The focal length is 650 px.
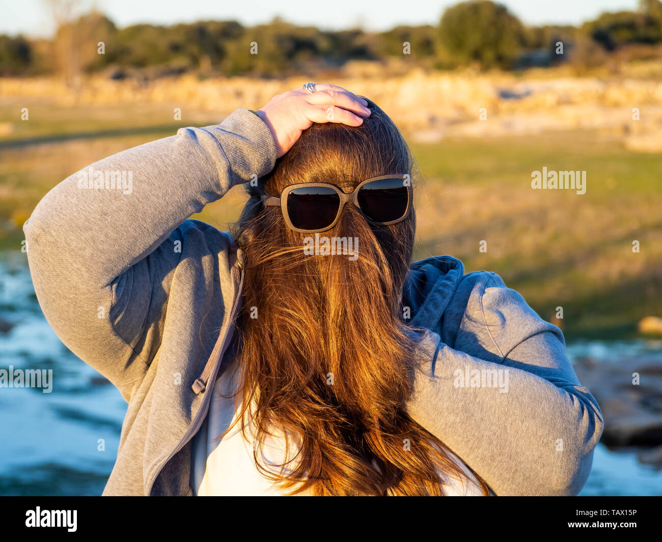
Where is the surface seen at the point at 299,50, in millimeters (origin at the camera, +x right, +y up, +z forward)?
(-1355, 9564, 28266)

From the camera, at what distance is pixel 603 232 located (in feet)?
24.0

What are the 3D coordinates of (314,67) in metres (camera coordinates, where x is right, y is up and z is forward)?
(-0.64, 8.08, 25.98)

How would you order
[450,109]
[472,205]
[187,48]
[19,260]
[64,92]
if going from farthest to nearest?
[187,48] > [64,92] > [450,109] > [472,205] > [19,260]

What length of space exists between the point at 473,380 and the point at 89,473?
2.76 meters

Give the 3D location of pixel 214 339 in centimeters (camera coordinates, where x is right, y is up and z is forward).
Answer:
(-24, -14, 135)

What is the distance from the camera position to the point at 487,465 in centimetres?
128

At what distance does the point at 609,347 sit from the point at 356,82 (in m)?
15.9

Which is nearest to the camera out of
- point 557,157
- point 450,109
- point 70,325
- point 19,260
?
point 70,325

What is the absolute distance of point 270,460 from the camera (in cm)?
129

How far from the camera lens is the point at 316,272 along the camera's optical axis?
1.35 m

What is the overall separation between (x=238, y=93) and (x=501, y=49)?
930 cm

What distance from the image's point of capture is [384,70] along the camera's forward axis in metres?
22.1

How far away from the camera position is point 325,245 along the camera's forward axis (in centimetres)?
133

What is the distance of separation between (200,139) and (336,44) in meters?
30.9

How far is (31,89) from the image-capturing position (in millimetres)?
22266

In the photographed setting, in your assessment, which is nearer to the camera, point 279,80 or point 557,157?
point 557,157

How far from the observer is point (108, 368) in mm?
1303

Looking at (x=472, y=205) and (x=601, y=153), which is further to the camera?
(x=601, y=153)

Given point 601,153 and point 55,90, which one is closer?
point 601,153

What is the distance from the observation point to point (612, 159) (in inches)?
409

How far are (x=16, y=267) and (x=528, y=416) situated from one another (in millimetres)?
6707

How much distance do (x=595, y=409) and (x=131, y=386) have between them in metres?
0.97
